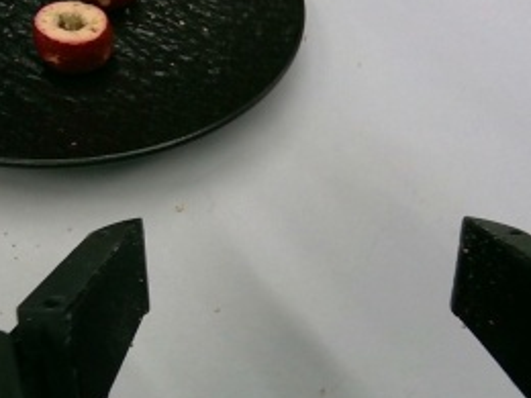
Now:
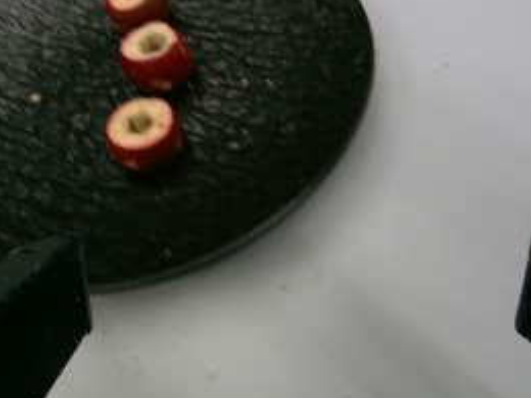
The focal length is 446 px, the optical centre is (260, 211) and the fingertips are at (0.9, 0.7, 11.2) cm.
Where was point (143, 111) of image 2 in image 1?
[77, 12]
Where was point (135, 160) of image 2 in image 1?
[57, 55]
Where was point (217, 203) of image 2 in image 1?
[133, 115]
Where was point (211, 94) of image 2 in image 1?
[146, 25]
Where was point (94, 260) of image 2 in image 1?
out of view
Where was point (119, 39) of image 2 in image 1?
out of view
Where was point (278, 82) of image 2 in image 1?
[213, 32]
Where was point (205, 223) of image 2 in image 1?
[117, 129]
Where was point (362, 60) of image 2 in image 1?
[291, 31]
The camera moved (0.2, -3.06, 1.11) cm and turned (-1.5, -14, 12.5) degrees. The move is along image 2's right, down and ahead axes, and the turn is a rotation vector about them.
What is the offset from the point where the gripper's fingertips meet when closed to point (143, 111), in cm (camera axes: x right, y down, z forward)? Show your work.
Match in image 1: (77, 12)
Lens distortion: small
Corrected for the turn = (77, 12) rotated by (1.5, 14, -12.5) degrees = (156, 44)
Parallax in y = 44 − 111 = -67 px
Pixels from centre = 44 − 211 = -167 px
Depth = (focal length × move down − pixels from centre × move ahead) ÷ parallax = (446 × (-3.06) − (-167) × 1.11) ÷ (-67) = (-1364.76 − (-185.37)) ÷ (-67) = -1179.39 ÷ (-67) = 17.6 cm
Right of the camera = (x − centre x) × depth ÷ focal length = (143 − 260) × 17.6 ÷ 446 = -4.6 cm
Down from the camera = (y − centre y) × depth ÷ focal length = (111 − 211) × 17.6 ÷ 446 = -3.9 cm
Offset = (right, down, depth) − fingertips = (-4.6, -3.9, 17.6) − (0.9, 0.7, 11.2) = (-5.5, -4.6, 6.4) cm
Between the fingers? no
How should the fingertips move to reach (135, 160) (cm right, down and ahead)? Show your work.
Match in image 1: (57, 55)
Lens distortion: small
Corrected for the turn = (57, 55) rotated by (1.5, 14, -12.5) degrees = (149, 88)
Parallax in y = 88 − 160 = -72 px
Pixels from centre = 88 − 211 = -123 px
Depth = (focal length × move down − pixels from centre × move ahead) ÷ parallax = (446 × (-3.06) − (-123) × 1.11) ÷ (-72) = (-1364.76 − (-136.53)) ÷ (-72) = -1228.23 ÷ (-72) = 17.1 cm
Right of the camera = (x − centre x) × depth ÷ focal length = (135 − 260) × 17.1 ÷ 446 = -4.8 cm
Down from the camera = (y − centre y) × depth ÷ focal length = (160 − 211) × 17.1 ÷ 446 = -2.0 cm
Offset = (right, down, depth) − fingertips = (-4.8, -2.0, 17.1) − (0.9, 0.7, 11.2) = (-5.7, -2.7, 5.9) cm
Between the fingers? no
